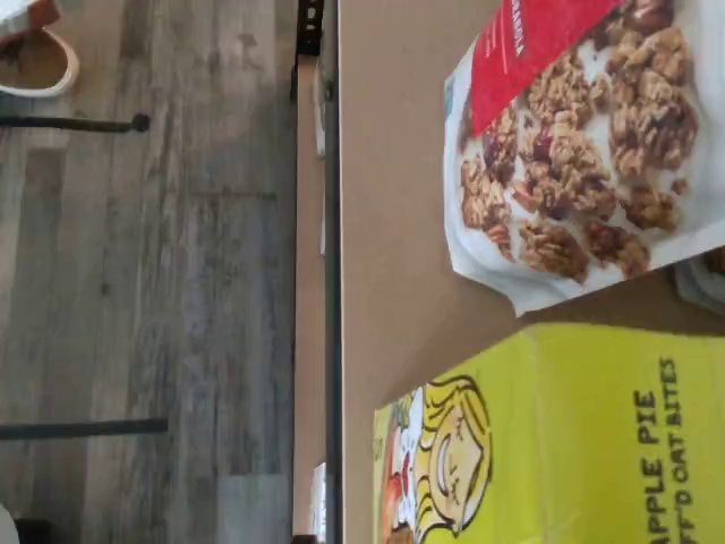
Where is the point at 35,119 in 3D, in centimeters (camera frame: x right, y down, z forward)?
(-52.0, -25.4, 106.2)

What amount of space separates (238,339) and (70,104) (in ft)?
1.512

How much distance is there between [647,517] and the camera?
0.120 meters

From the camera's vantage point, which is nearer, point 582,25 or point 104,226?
point 582,25

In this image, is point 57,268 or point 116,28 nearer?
point 57,268

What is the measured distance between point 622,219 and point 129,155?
988 mm

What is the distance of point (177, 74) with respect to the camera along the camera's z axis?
1122 mm

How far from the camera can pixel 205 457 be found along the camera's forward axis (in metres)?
0.946

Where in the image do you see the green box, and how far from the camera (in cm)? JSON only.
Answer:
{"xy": [566, 441], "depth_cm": 12.2}

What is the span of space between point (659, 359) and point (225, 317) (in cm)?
92.1

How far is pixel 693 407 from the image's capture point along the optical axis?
0.421 feet

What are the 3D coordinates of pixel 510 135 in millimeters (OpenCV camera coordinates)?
(48, -52, 239)

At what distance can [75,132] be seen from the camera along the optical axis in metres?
1.065

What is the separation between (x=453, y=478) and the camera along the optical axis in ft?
0.534

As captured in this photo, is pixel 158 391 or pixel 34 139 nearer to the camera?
pixel 158 391

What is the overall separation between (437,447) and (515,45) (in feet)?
0.472

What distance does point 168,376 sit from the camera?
972mm

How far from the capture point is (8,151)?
3.415 feet
